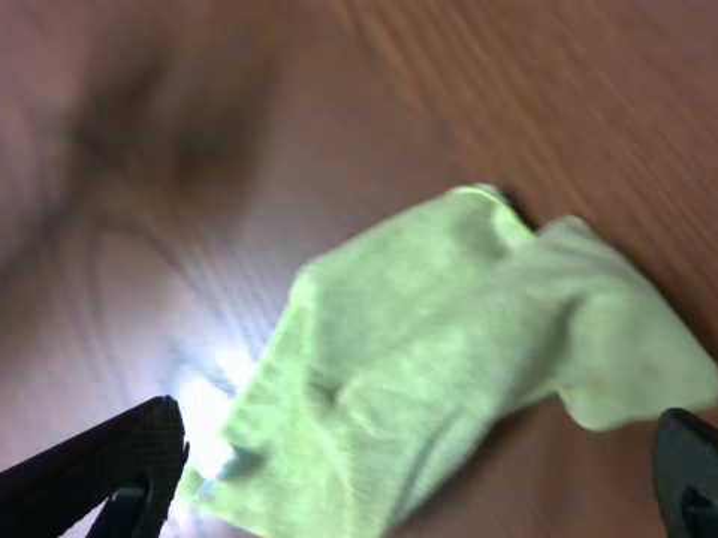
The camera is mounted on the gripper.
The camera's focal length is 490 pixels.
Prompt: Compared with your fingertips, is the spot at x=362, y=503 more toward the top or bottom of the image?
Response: Bottom.

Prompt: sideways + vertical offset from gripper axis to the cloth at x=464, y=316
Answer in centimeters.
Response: Right: 2.1 cm; down: 3.7 cm.

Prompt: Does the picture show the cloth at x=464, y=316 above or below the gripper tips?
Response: Above.

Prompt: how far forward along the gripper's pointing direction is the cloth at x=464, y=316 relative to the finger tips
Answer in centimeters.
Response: 11.4 cm.

